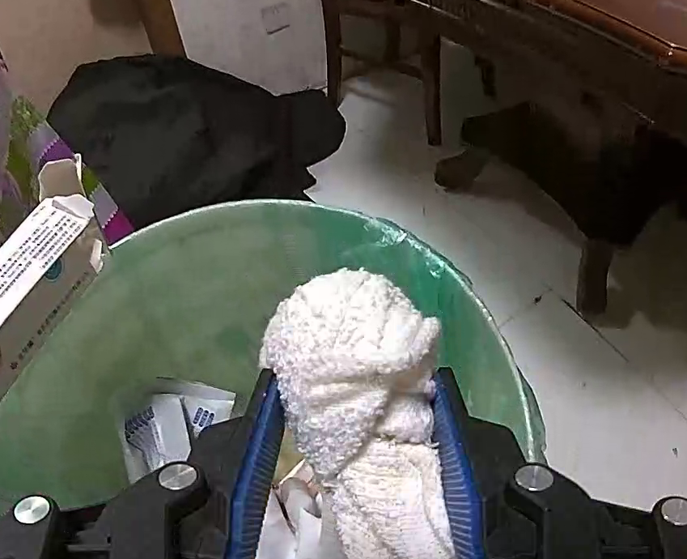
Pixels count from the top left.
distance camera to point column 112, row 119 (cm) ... 125
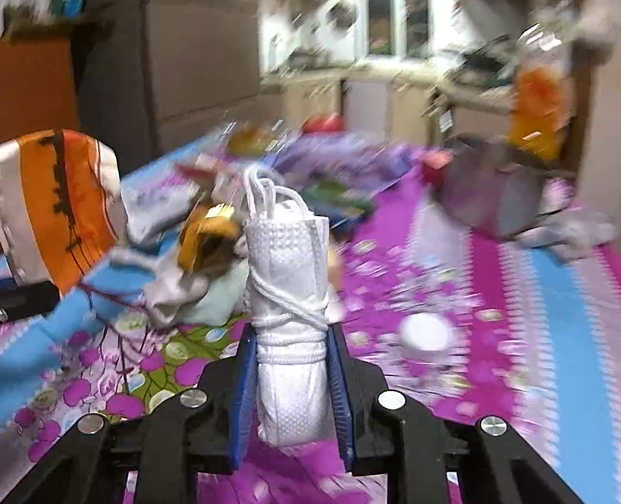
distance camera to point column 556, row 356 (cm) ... 20
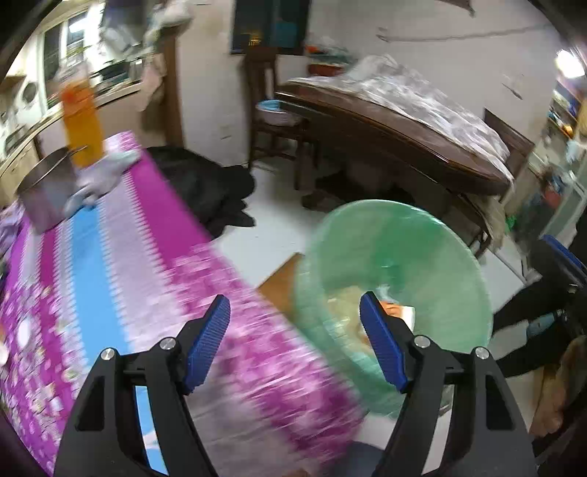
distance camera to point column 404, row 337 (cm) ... 7
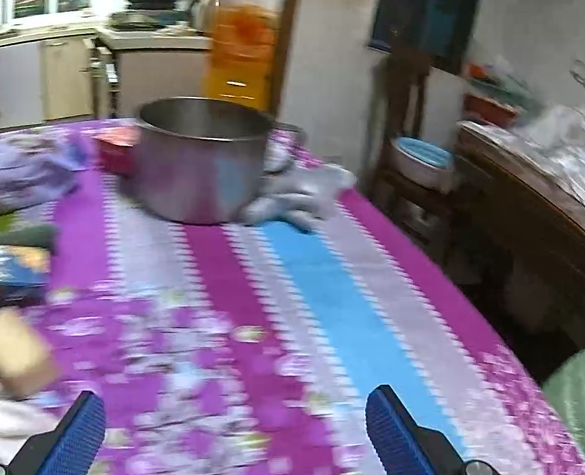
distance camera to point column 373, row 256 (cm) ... 36
